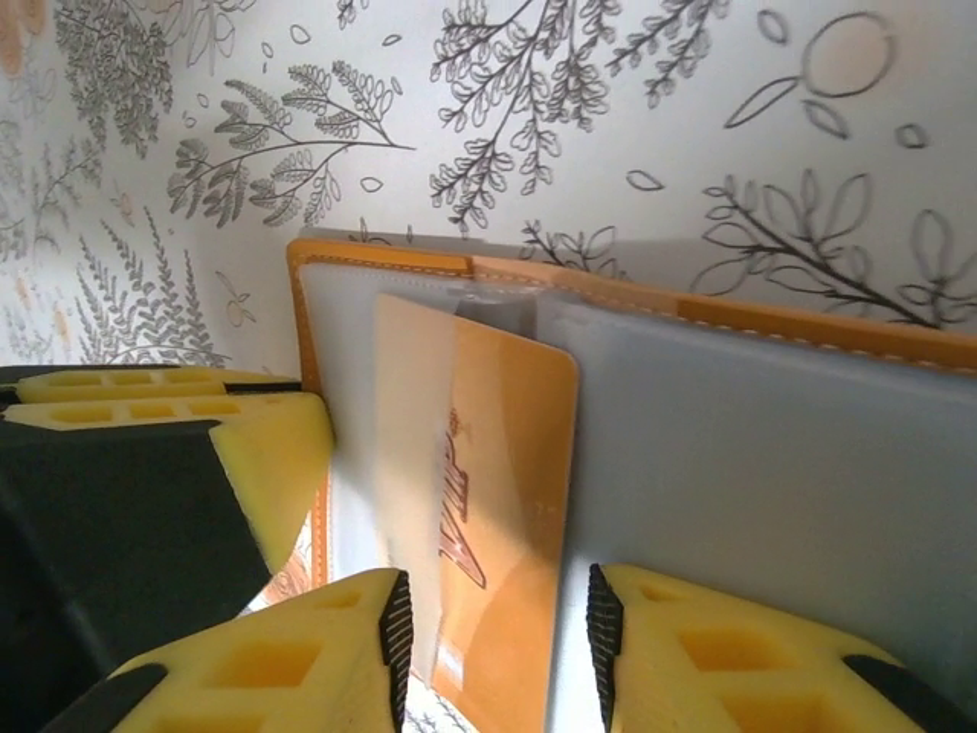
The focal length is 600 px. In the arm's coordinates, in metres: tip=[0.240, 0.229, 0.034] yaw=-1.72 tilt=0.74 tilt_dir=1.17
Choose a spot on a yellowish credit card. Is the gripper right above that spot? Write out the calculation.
Yellowish credit card: pixel (512, 458)
Going straight down, the gripper lands at: (525, 574)
Error right in the picture: about -0.002 m
Error up in the picture: about 0.020 m
Picture right, in the arm's axes = (cos(yaw), sin(yaw)) = (cos(-1.72), sin(-1.72)) = (-0.149, -0.989)
Picture up, in the arm's axes = (-sin(yaw), cos(yaw)) = (0.989, -0.149)
Move = error right * picture right + error up * picture up = -0.002 * (-0.149, -0.989) + 0.020 * (0.989, -0.149) = (0.020, -0.001) m
New position = tip + move = (0.240, 0.229) + (0.020, -0.001) = (0.260, 0.228) m
Length of the move = sqrt(0.020^2 + (-0.001)^2) = 0.02002 m
Lined up (within 0.02 m)? 0.02002 >= 0.02, so no
